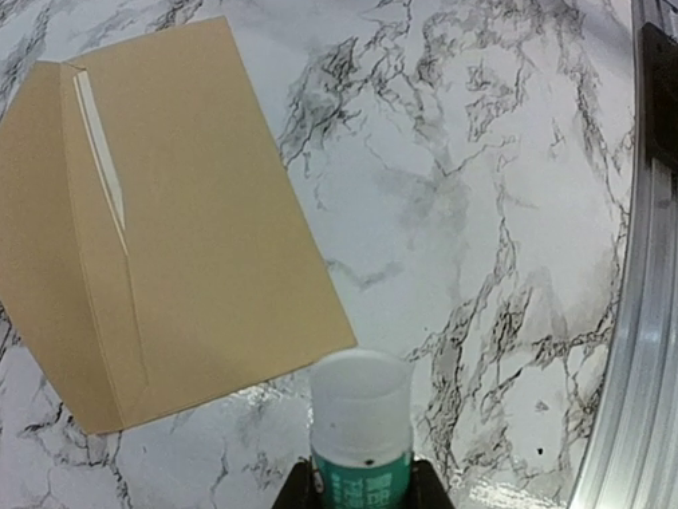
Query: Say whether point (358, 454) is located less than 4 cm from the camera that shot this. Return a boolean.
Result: False
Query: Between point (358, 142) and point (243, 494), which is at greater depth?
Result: point (358, 142)
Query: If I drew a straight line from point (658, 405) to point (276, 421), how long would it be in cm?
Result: 21.8
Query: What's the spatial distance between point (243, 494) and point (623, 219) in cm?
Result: 26.9
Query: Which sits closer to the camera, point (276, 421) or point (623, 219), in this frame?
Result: point (276, 421)
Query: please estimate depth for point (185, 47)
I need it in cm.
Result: 24.6
